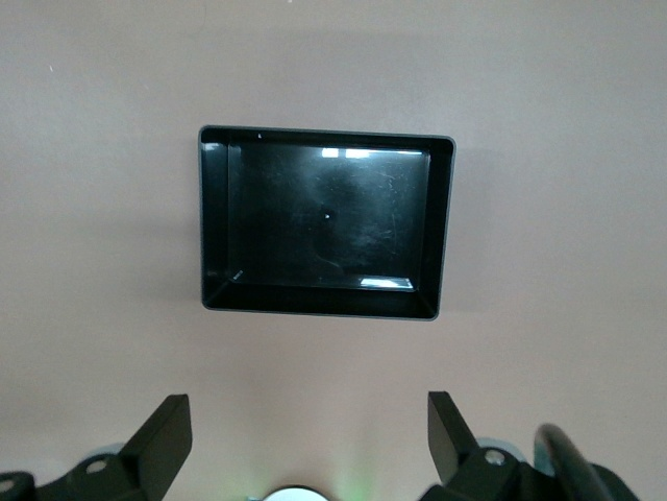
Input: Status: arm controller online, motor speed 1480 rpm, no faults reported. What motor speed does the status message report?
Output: The reported motor speed is 1480 rpm.
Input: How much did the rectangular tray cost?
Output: Can't tell from the photo.
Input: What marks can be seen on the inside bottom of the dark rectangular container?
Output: It has faint, light scratches and scuffs.
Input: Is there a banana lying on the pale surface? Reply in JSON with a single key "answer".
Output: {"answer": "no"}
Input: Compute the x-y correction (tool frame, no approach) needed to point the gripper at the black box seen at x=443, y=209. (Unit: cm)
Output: right: 16.0 and up: 7.3
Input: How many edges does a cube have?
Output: Twelve edges
